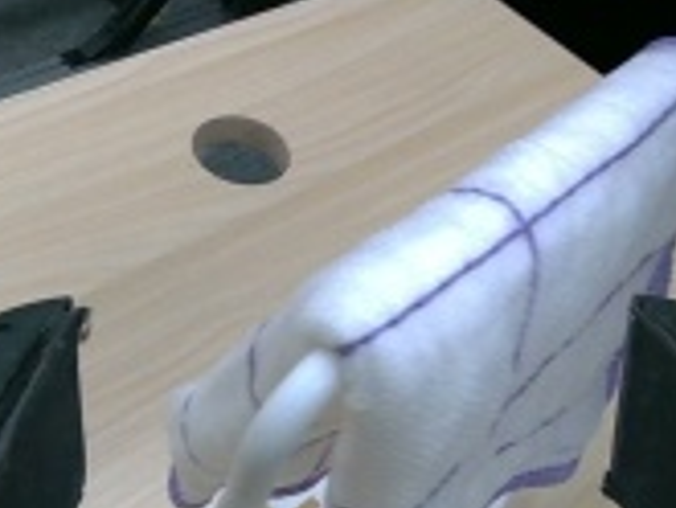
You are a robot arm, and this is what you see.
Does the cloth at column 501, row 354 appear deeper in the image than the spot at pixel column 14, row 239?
No
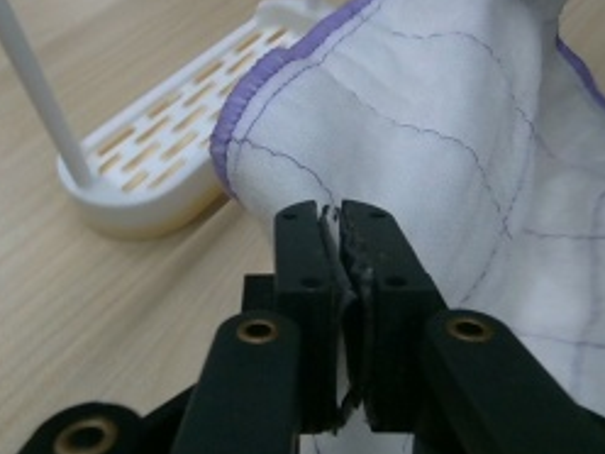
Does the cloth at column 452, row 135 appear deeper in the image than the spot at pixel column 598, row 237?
No
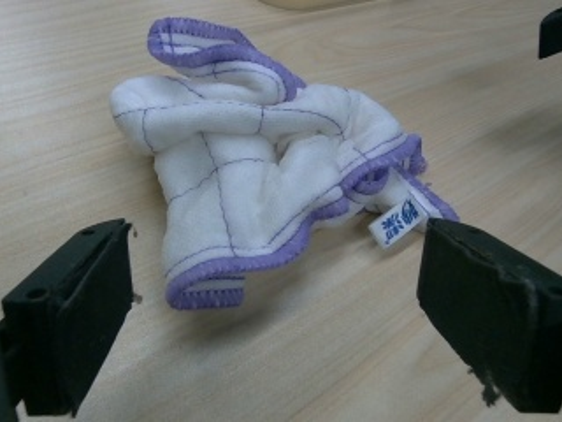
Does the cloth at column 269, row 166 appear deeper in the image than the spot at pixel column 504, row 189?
No
